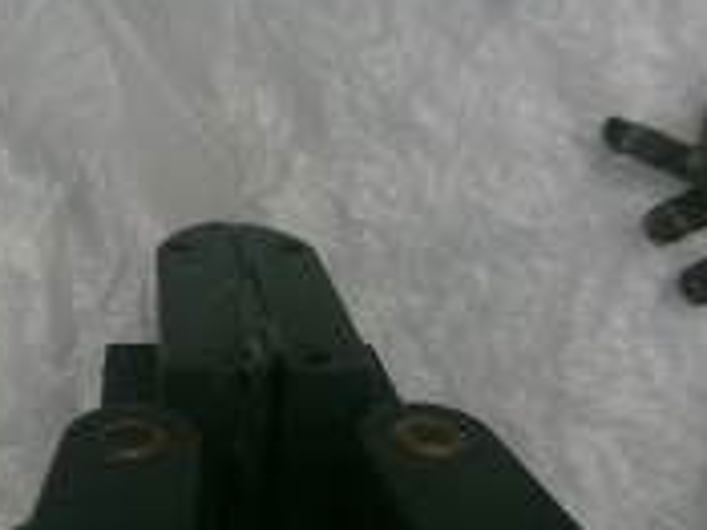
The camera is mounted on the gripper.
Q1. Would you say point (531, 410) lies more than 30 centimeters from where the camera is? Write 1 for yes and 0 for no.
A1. 0

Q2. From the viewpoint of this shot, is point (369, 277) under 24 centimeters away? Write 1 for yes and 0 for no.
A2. 1

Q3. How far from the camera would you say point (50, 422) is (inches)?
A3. It's 4.5 inches away.

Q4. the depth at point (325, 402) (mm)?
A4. It's 80 millimeters away.

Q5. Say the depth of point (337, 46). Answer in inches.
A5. Looks like 5.4 inches.

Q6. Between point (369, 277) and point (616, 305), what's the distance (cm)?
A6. Around 3.7 centimeters, point to point.

